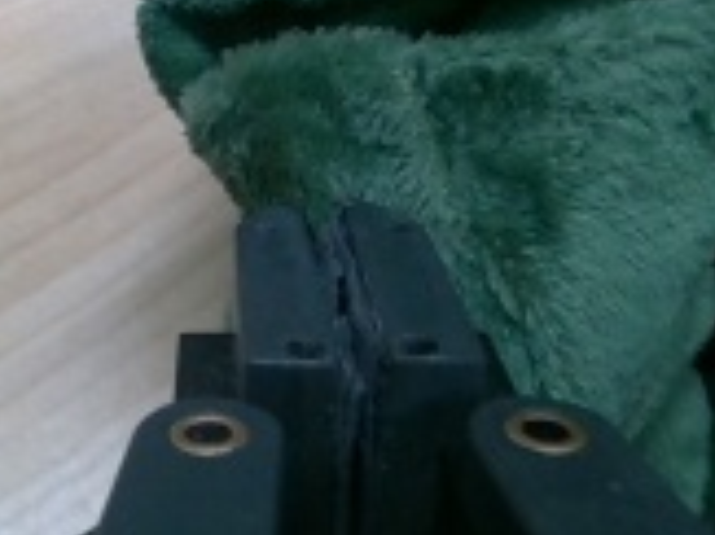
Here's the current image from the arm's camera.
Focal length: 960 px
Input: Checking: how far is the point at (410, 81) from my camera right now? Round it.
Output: 11cm
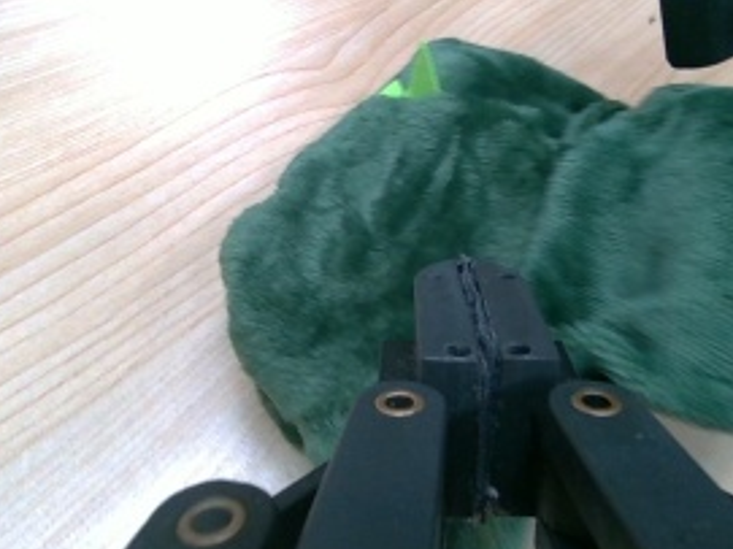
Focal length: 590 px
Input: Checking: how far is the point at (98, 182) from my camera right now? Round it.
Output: 22cm
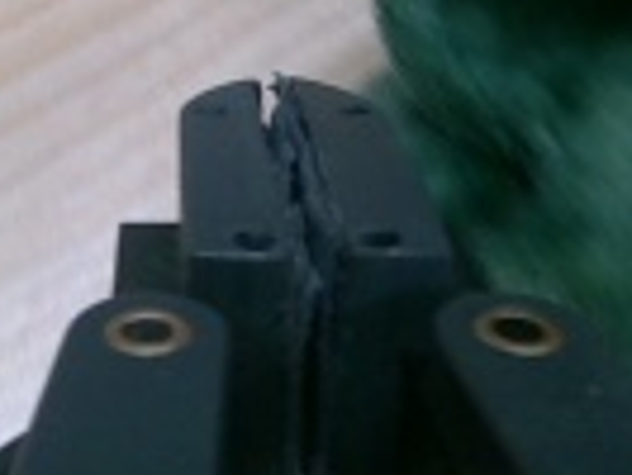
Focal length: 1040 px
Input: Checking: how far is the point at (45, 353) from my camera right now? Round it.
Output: 17cm
